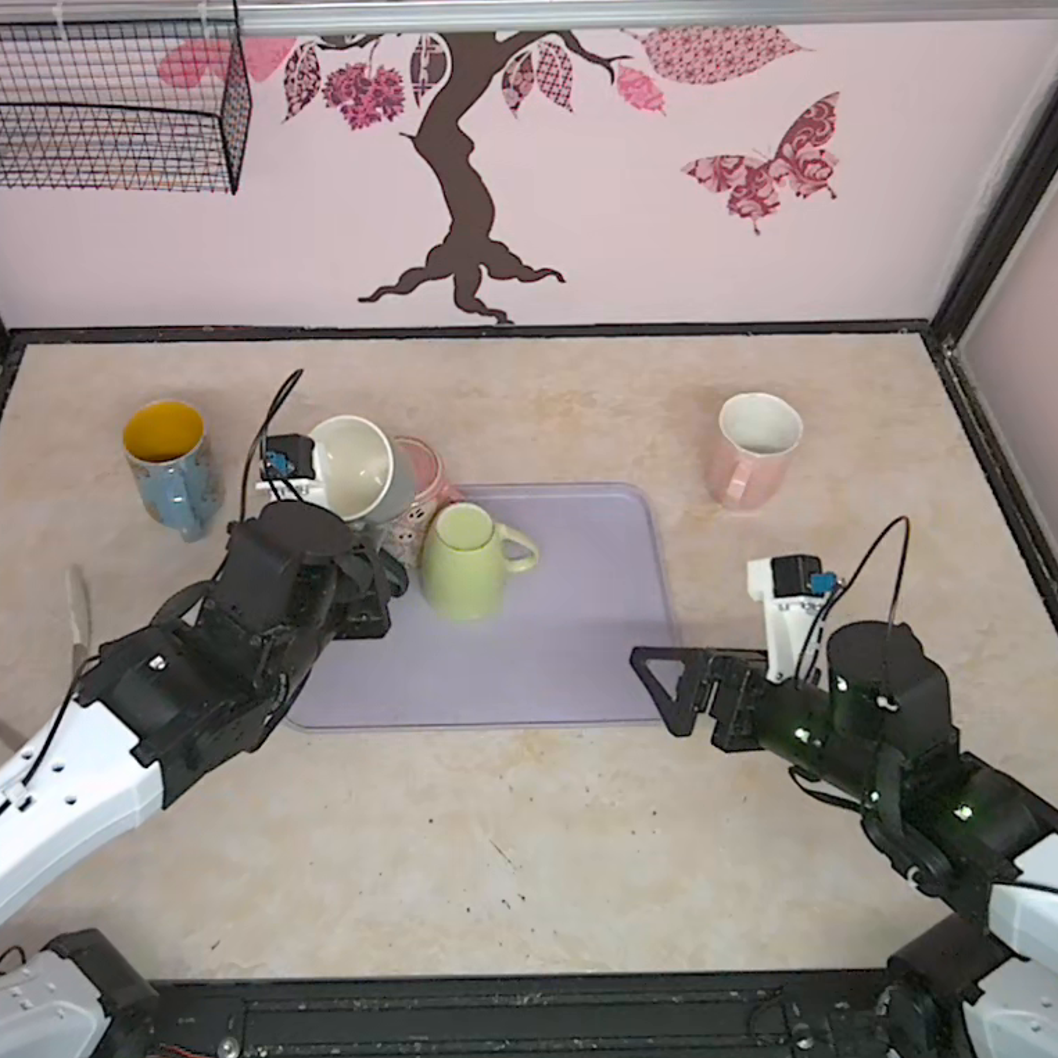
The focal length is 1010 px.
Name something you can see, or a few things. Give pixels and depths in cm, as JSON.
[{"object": "pink patterned mug", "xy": [748, 459], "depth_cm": 98.7}, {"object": "blue butterfly mug", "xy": [175, 472], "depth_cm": 98.4}, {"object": "black wire basket", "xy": [42, 82], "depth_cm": 96.4}]
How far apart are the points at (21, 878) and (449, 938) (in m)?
0.451
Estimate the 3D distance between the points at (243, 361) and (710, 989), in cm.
81.6
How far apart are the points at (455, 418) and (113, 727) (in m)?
0.687
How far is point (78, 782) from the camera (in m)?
0.492
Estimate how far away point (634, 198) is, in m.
1.147
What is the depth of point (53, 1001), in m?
0.613
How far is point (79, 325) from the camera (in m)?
1.294
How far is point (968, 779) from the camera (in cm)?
62.3
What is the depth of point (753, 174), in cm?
113.8
